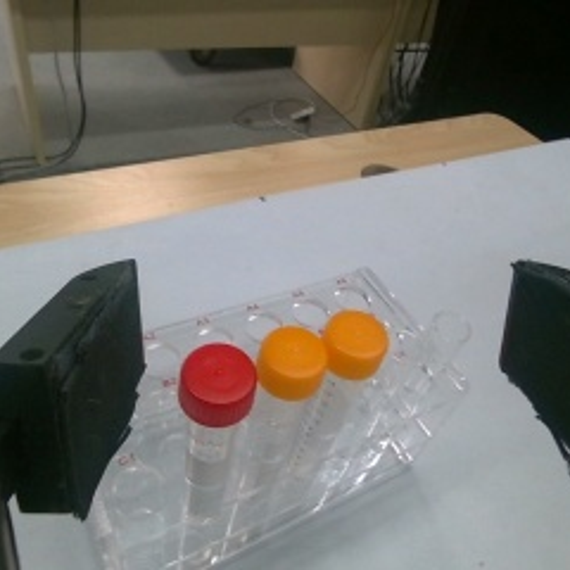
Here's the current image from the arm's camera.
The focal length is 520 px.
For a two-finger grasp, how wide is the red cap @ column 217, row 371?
2.0 centimeters
